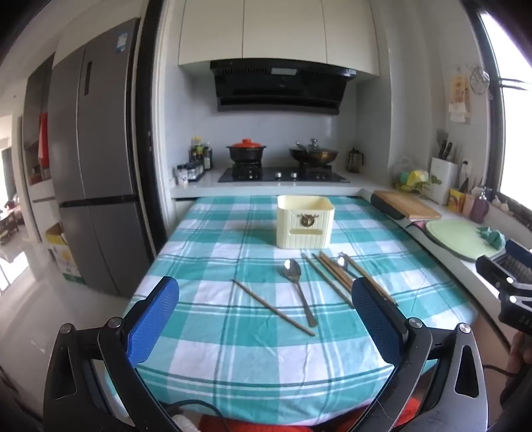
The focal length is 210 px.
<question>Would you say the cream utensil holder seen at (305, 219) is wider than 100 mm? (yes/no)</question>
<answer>yes</answer>
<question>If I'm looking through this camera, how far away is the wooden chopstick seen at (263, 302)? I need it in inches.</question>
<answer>16.1 in.</answer>
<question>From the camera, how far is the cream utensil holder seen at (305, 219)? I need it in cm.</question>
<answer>Maybe 56.2 cm.</answer>
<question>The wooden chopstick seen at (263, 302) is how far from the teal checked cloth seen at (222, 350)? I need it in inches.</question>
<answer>My estimate is 5.6 in.</answer>
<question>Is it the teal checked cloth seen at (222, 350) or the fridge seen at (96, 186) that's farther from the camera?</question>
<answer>The fridge, by depth.</answer>
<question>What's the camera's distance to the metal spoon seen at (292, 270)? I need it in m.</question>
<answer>Its depth is about 0.488 m.</answer>
